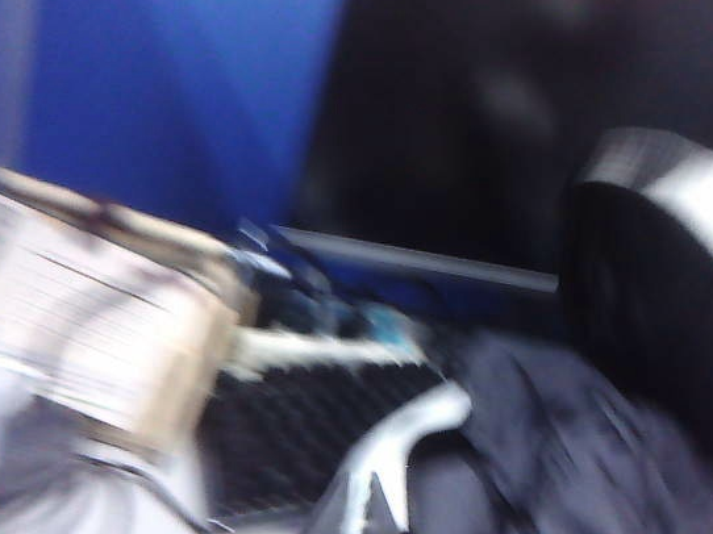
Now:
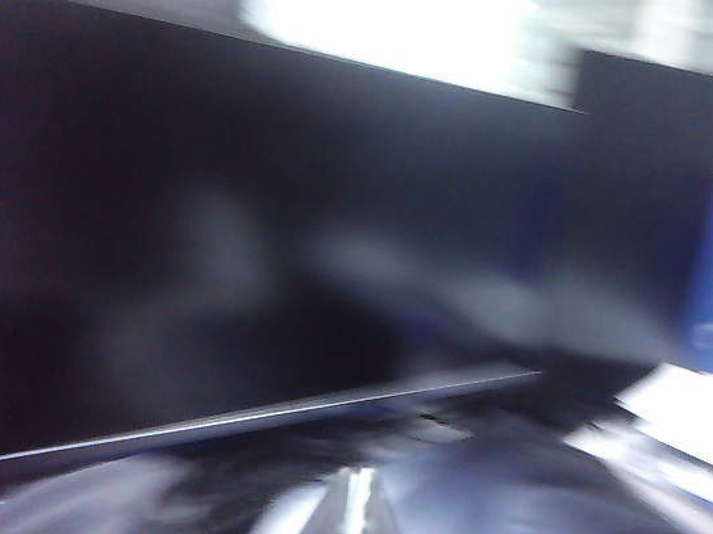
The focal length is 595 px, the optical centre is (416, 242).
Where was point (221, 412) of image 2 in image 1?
[495, 267]
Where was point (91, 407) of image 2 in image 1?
[386, 218]
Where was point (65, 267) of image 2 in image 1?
[400, 61]
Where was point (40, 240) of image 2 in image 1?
[386, 24]
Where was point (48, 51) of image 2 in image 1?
out of view
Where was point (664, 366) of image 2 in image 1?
out of view
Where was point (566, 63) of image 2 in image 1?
out of view
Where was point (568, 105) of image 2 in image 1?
out of view
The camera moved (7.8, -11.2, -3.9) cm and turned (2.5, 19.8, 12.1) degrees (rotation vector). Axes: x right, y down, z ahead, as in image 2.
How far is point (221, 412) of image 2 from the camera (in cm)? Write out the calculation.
Same point in image 1: (495, 267)
Lens distortion: small
With the camera's turn undone = (495, 267) rotated by (-2.5, -19.8, -12.1) degrees = (295, 298)
Disparity in y = 298 - 412 = -114 px
Pixels from centre = 298 - 242 = 56 px
Depth = (focal length × move down - pixels from centre × move ahead) / disparity = (595 × (-11.2) - 56 × (-3.9)) / (-114) = (-6664 - (-218.4)) / (-114) = -6445.6 / (-114) = 56.5 cm
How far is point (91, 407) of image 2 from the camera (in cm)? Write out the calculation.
Same point in image 1: (386, 218)
Lens distortion: small
With the camera's turn undone = (386, 218) rotated by (-2.5, -19.8, -12.1) degrees = (167, 274)
Disparity in y = 274 - 407 = -133 px
Pixels from centre = 274 - 242 = 32 px
Depth = (focal length × move down - pixels from centre × move ahead) / disparity = (595 × (-11.2) - 32 × (-3.9)) / (-133) = (-6664 - (-124.8)) / (-133) = -6539.2 / (-133) = 49.2 cm
